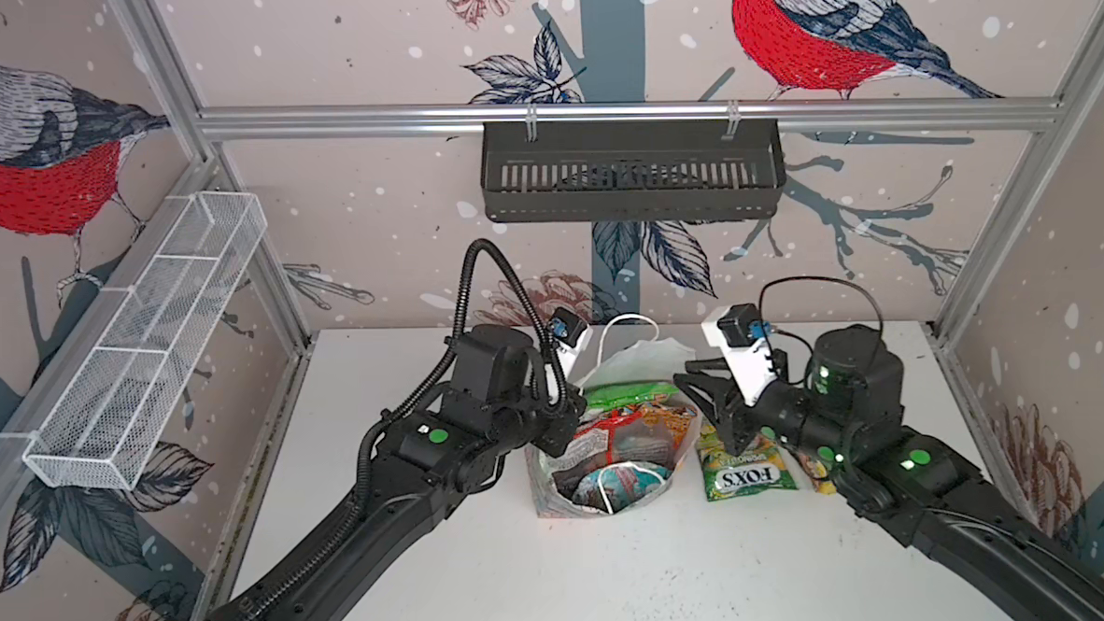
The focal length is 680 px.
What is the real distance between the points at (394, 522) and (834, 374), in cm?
36.7
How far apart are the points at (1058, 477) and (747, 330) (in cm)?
68.0
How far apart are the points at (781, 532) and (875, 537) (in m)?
0.132
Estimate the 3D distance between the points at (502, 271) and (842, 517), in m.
0.642
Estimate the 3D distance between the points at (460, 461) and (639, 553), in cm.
47.9
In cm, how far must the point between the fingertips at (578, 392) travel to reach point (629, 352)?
8.0
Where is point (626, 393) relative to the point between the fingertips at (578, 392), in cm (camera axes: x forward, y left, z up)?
5.7, -5.9, -0.1
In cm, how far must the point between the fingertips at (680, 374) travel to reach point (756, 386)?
10.6
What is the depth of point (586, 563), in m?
0.949
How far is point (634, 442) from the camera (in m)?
0.912
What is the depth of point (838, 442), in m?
0.594
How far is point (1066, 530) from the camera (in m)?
0.968
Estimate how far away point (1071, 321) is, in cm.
93.5
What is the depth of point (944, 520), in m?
0.513
